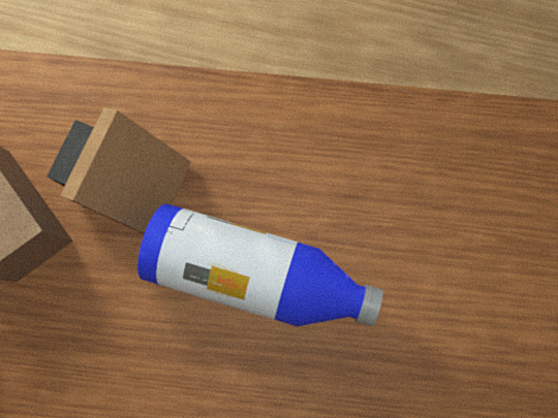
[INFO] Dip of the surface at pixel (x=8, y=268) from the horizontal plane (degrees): 90
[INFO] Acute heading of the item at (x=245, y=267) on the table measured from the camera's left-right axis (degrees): 17
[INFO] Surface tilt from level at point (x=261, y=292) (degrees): 28
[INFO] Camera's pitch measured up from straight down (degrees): 12
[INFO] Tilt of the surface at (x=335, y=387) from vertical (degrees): 90
